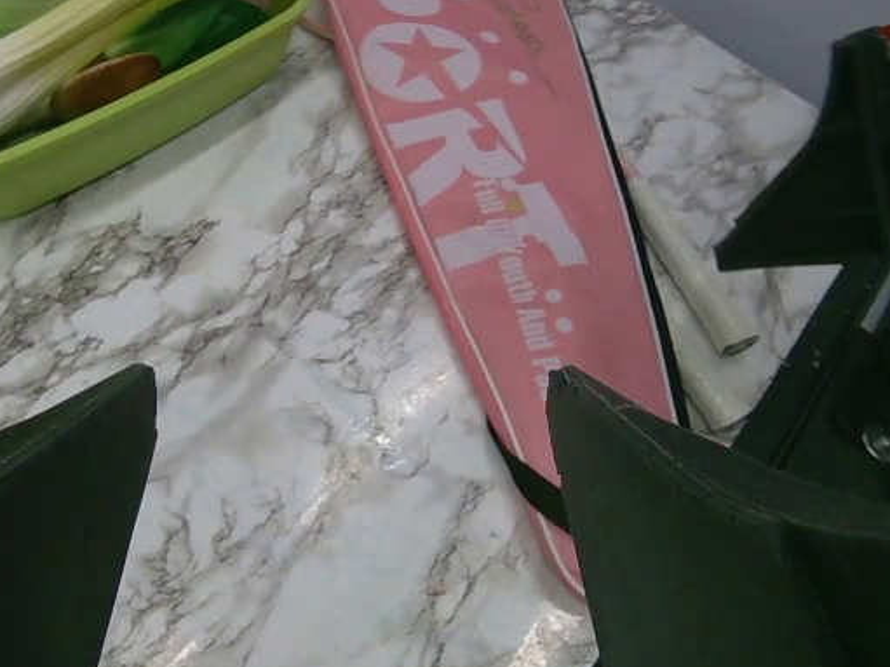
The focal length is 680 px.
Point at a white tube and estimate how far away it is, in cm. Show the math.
Location: (730, 331)
Opposite edges: (633, 200), (743, 349)
Span in pixels = √((743 - 633)² + (349 - 200)²) = 185 px
True span ≈ 14.6 cm
Distance from the camera = focal length · true span / span in pixels = 680 · 14.6 / 185 = 53.7 cm
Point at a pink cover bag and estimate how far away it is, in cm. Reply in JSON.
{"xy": [458, 49], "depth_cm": 59.8}
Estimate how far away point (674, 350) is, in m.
0.488
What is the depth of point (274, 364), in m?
0.453
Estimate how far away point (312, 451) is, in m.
0.426
